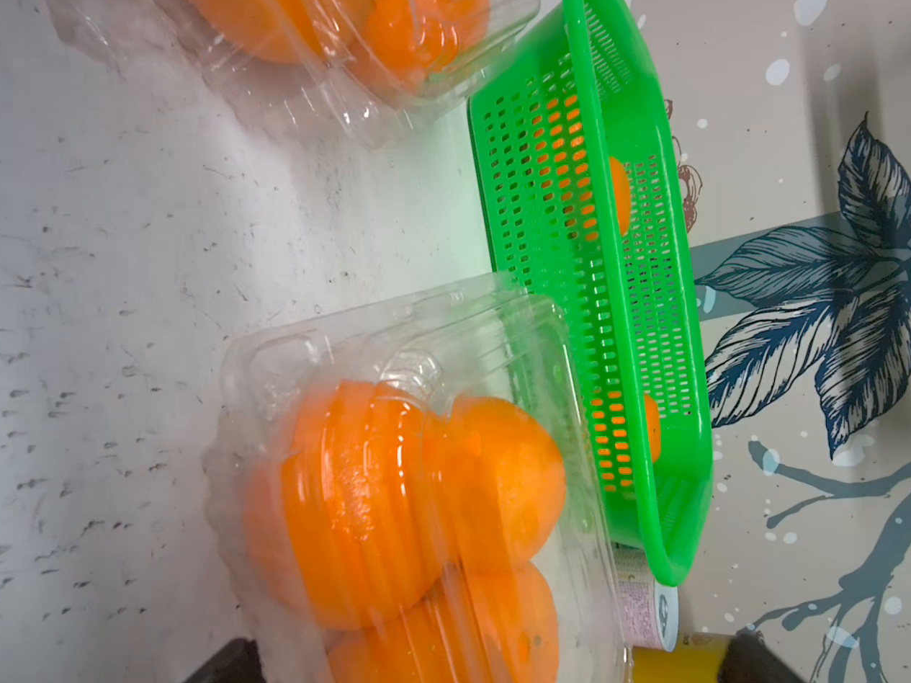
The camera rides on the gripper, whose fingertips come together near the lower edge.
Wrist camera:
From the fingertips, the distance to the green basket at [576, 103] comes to twenty-seven centimetres.
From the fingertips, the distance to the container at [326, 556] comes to six centimetres.
